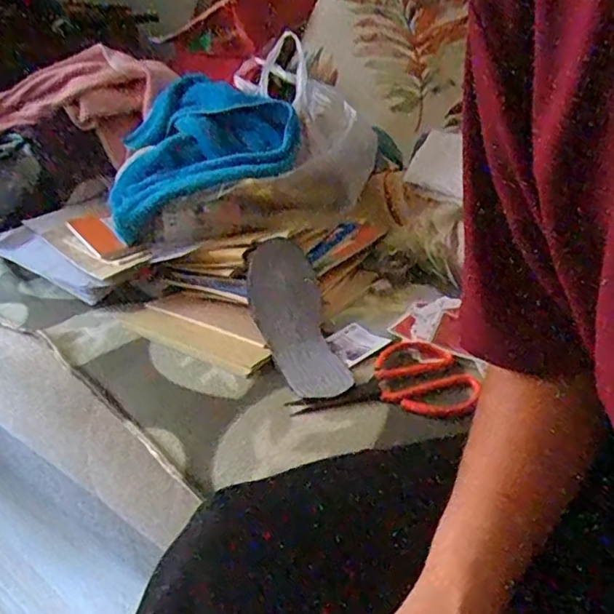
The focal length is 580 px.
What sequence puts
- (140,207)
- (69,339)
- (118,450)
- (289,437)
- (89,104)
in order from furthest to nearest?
(89,104) → (140,207) → (69,339) → (118,450) → (289,437)

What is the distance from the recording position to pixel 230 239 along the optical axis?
2.285 feet

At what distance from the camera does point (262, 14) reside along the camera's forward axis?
105.8cm

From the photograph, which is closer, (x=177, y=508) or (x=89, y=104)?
(x=177, y=508)

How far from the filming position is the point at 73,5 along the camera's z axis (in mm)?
979

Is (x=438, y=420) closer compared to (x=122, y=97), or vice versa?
(x=438, y=420)

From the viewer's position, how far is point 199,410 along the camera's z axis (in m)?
0.53

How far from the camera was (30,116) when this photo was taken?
2.804ft

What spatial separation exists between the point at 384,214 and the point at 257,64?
12.54 inches

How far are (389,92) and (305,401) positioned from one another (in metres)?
0.55

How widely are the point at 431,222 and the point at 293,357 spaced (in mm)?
288

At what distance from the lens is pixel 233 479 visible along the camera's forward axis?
45.9 cm

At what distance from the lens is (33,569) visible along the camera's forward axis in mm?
831

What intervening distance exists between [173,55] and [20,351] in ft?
1.96

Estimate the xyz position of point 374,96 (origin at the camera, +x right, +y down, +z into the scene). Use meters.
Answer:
(0.101, -0.316, 0.873)

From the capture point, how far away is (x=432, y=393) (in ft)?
1.74

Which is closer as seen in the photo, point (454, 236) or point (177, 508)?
point (177, 508)

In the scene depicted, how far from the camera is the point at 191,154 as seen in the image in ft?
2.56

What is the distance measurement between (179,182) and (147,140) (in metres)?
0.14

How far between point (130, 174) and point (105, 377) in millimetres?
299

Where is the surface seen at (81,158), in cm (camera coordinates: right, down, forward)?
(-38.6, -25.4, 99.8)

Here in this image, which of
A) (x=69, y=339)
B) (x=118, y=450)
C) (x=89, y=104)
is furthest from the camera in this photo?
(x=89, y=104)

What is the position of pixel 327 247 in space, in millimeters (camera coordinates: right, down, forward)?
(27, -79, 770)
